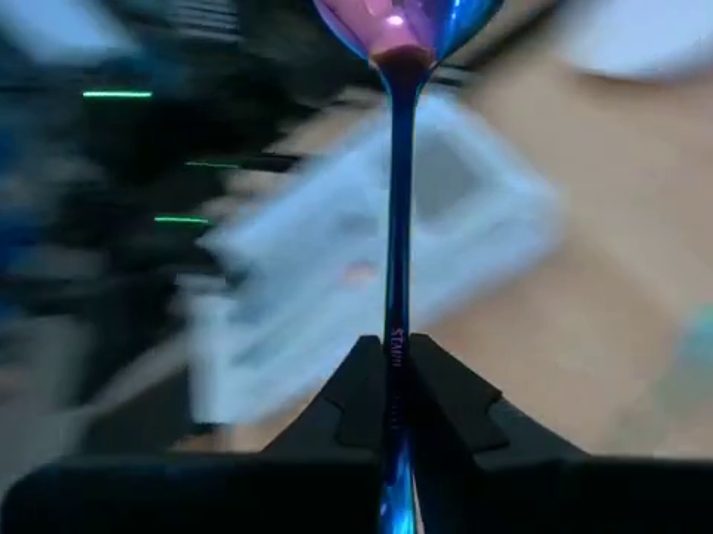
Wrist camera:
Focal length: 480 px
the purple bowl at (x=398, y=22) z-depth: 10 cm
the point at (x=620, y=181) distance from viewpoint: 43 cm
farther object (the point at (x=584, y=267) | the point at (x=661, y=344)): the point at (x=584, y=267)
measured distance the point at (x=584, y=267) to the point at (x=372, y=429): 38 cm
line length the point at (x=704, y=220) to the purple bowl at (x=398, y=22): 37 cm
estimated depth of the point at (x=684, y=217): 38 cm
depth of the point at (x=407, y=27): 10 cm
